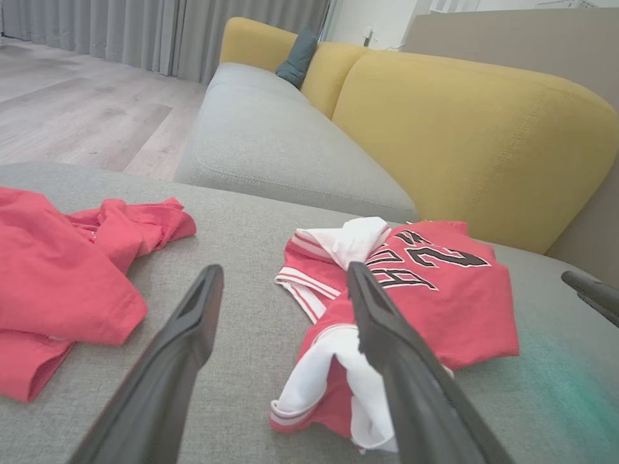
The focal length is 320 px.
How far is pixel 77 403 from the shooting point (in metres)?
0.156

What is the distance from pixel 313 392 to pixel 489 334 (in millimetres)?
180

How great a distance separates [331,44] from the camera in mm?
2026

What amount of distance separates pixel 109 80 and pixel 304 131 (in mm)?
2254

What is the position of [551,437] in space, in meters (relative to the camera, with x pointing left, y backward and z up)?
(-0.188, -0.241, -0.160)

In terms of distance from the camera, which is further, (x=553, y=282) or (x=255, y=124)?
(x=255, y=124)

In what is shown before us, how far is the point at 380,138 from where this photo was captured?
1114mm

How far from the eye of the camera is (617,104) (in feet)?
2.504

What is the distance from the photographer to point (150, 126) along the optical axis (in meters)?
1.711

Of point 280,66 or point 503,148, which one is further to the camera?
point 280,66

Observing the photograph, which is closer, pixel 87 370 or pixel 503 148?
pixel 87 370

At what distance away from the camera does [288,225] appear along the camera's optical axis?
0.396 m

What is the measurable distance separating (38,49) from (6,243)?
3757 mm

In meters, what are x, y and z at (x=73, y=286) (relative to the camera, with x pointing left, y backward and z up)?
(0.149, -0.183, -0.034)

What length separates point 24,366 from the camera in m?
0.149

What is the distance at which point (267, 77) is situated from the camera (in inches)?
83.82

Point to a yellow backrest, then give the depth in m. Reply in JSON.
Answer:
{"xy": [471, 129], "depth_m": 0.733}

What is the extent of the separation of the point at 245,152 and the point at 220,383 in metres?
0.551
